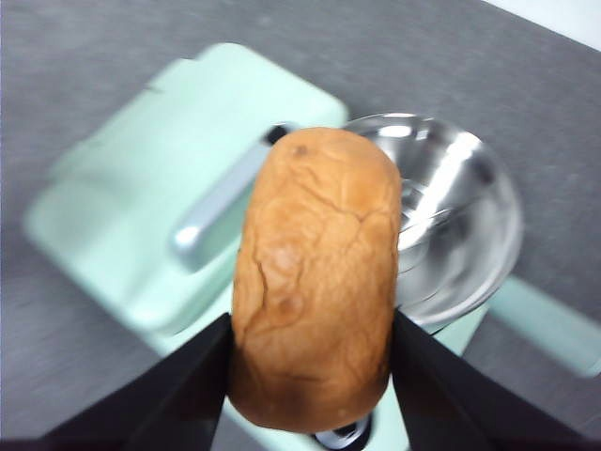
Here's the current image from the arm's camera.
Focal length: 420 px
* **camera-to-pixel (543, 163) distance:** 18.3 inches
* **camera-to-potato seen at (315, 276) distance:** 4.1 inches
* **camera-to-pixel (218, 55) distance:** 16.3 inches
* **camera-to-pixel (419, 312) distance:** 10.5 inches
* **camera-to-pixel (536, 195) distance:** 17.6 inches
